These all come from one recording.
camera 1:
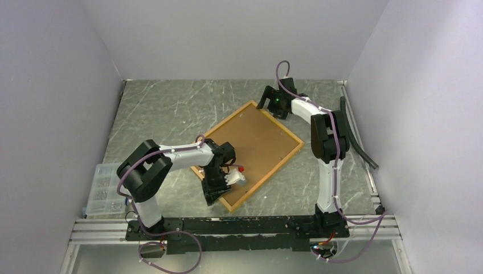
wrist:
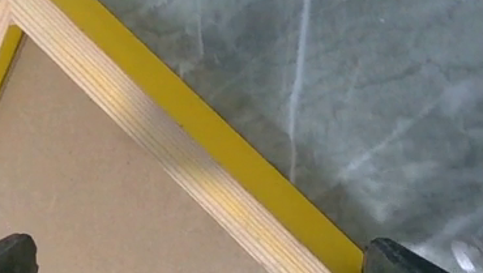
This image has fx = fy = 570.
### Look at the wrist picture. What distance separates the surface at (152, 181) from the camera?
0.188 m.

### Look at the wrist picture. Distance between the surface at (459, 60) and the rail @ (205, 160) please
0.069 m.

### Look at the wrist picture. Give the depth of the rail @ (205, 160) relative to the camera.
0.157 m.

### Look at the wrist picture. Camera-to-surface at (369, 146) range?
0.155 m.

